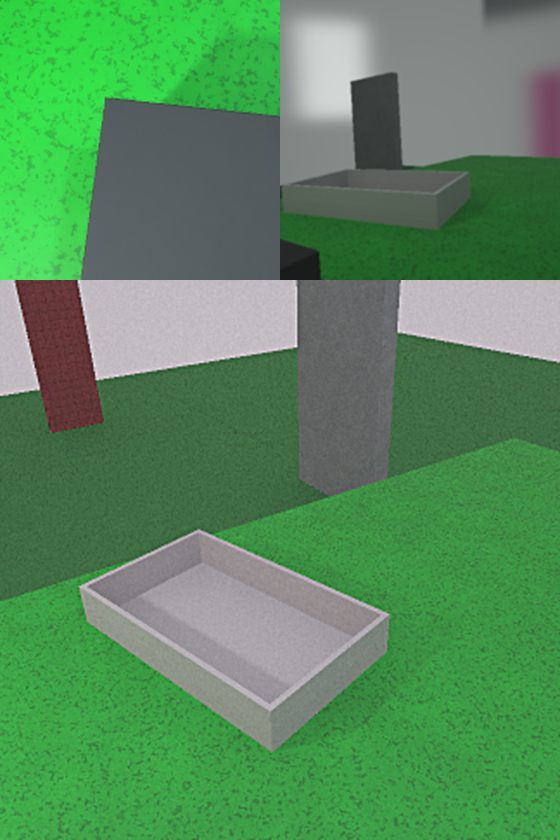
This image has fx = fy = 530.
The 3D distance between pixel column 271, row 109 and pixel column 40, row 30 comes to fourteen centimetres.
The estimated distance from pixel column 156, row 10 to pixel column 5, row 103 is ten centimetres.
Relative to the camera, pixel column 5, row 103 sits at a depth of thirty-two centimetres.
Relative to the camera, pixel column 40, row 30 sits at a depth of thirty-two centimetres.
From the lens, pixel column 156, row 10 is about thirty-one centimetres away.
